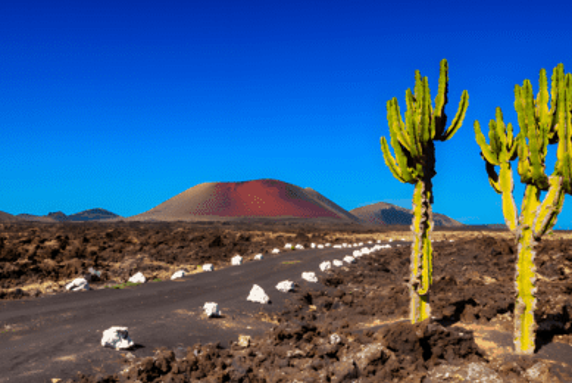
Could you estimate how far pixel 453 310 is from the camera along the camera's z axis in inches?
403

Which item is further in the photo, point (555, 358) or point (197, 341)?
point (197, 341)

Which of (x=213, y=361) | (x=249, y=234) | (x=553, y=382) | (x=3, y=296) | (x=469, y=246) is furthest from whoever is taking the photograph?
(x=249, y=234)

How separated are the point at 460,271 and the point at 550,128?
1123cm

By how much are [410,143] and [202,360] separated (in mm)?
5868

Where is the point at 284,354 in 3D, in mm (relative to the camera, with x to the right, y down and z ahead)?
(-36, 2830, 7938)

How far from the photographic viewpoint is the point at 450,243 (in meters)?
32.4

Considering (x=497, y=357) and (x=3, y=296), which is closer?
(x=497, y=357)

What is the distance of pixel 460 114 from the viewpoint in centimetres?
999

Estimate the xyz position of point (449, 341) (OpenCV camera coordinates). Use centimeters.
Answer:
(261, 244, 758)

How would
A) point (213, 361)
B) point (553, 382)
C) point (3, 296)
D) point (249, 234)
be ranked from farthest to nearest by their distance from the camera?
point (249, 234), point (3, 296), point (213, 361), point (553, 382)

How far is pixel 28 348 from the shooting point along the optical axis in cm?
828

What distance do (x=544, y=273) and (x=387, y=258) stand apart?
8453mm

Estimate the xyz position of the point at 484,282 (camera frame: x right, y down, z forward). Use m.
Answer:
(6.34, 2.98, 15.36)

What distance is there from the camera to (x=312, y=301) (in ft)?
44.8

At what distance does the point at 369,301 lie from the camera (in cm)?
1254

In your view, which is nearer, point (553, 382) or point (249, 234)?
point (553, 382)

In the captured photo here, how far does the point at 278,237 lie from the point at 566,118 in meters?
40.0

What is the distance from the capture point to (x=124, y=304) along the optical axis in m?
12.7

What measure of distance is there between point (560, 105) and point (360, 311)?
6184 millimetres

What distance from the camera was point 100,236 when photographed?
33.9 meters

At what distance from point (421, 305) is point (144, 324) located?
5.96 m

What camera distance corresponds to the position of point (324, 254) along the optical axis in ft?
96.3
